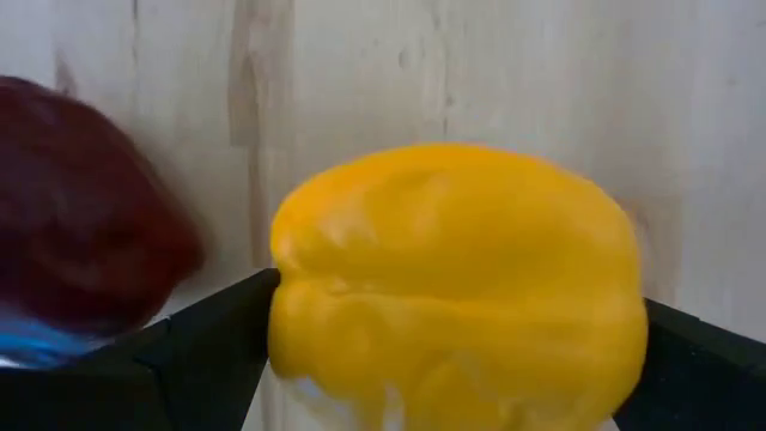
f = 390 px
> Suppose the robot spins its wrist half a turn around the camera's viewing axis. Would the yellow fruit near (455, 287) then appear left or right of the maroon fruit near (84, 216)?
left
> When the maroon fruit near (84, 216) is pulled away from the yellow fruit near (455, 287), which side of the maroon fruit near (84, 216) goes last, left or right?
right
